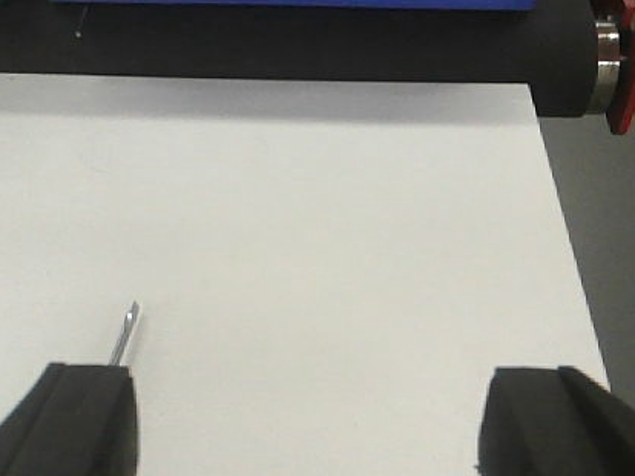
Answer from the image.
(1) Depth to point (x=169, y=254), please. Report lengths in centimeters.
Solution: 51.7 centimeters
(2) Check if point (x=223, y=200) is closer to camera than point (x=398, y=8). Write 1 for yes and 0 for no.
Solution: 1
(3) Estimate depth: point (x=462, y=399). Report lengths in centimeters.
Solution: 42.7 centimeters
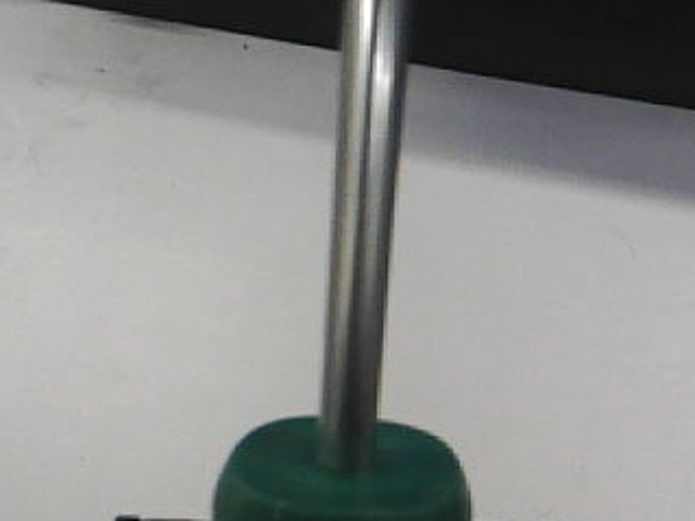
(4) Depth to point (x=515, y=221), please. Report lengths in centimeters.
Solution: 57.7 centimeters
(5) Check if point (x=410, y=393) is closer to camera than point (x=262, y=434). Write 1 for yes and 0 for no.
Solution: 0
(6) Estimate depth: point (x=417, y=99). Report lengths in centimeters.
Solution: 62.4 centimeters
